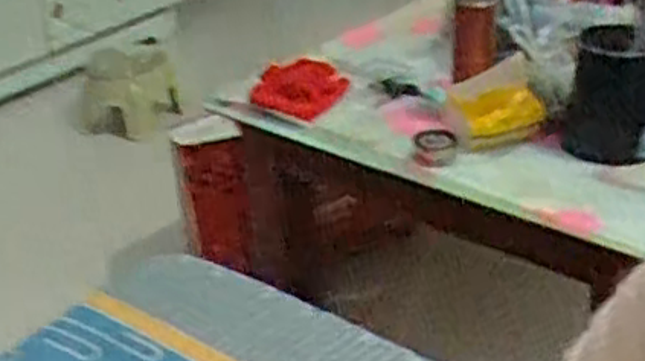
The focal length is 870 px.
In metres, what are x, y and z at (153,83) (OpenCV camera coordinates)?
(-0.536, -0.309, 2.750)

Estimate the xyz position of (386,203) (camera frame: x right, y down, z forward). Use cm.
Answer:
(9.2, 3.3, 127.1)

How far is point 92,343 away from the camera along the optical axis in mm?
1063

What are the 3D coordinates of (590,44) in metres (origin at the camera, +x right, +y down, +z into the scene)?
(0.392, -0.198, 1.293)

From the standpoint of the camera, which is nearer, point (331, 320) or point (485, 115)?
point (331, 320)

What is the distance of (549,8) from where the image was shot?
1624 mm

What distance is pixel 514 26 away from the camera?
1.45 m

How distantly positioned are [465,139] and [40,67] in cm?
177.3

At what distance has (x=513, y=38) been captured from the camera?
1.45 metres

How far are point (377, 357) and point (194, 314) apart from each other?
228 millimetres

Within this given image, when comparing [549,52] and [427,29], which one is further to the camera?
[427,29]

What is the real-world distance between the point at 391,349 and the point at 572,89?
509mm

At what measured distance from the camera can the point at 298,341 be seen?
1027 mm

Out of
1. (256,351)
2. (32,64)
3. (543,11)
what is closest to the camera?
(256,351)

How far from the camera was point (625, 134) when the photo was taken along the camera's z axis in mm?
1267

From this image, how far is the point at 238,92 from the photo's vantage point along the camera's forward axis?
161.2 cm

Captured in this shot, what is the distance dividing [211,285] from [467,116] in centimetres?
46.4

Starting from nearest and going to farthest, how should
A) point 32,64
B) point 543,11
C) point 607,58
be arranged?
1. point 607,58
2. point 543,11
3. point 32,64

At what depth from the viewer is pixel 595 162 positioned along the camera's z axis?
1274 millimetres

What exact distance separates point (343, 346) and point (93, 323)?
31.9cm

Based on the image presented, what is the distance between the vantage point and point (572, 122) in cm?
128.8

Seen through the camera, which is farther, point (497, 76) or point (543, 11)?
point (543, 11)

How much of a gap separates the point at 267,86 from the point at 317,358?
632mm
